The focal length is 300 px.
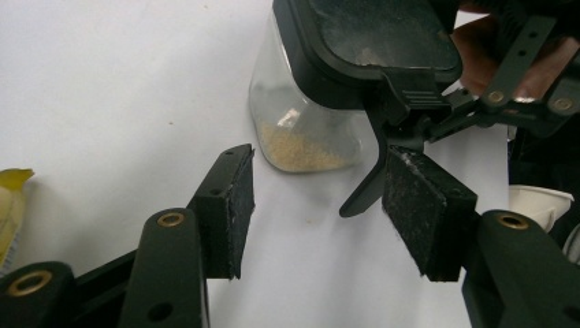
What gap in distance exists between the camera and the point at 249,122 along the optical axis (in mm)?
189

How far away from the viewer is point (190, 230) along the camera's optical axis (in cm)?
6.6

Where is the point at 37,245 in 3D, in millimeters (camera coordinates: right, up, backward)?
(-109, -35, -127)

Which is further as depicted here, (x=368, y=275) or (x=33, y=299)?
(x=368, y=275)

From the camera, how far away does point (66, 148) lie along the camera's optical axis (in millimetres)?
148

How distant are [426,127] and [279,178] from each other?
0.090 metres

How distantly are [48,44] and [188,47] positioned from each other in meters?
0.078

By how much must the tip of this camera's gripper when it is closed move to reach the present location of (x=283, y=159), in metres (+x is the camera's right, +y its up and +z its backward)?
(-0.014, 0.005, -0.066)

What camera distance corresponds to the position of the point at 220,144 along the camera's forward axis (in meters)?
0.175

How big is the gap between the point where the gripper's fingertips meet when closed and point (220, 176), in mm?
41

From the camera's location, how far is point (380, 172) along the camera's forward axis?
0.117 meters

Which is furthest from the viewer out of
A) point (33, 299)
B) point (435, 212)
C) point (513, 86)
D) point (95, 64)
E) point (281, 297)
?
point (95, 64)

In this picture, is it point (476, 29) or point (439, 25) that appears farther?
point (476, 29)

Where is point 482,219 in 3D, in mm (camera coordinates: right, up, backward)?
(46, -13, -71)

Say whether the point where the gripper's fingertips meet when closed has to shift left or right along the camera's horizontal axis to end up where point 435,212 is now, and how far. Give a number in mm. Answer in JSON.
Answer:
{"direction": "right", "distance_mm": 27}

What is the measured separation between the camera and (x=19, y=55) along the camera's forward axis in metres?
0.163

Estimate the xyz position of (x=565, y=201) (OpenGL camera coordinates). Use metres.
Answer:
(0.187, -0.025, -0.200)

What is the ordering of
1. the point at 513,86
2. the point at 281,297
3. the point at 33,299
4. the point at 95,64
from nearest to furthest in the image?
1. the point at 33,299
2. the point at 513,86
3. the point at 281,297
4. the point at 95,64

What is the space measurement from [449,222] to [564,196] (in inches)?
7.58

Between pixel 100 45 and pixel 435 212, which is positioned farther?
pixel 100 45

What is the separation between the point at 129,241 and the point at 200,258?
9.9 cm

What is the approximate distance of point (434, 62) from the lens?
0.127 m

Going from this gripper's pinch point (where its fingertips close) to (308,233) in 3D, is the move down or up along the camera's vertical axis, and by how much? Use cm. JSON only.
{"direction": "down", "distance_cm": 3.7}

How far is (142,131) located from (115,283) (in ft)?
0.382

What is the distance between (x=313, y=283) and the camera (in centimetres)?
15.5

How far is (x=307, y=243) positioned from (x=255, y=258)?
0.030 metres

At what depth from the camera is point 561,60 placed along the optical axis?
138mm
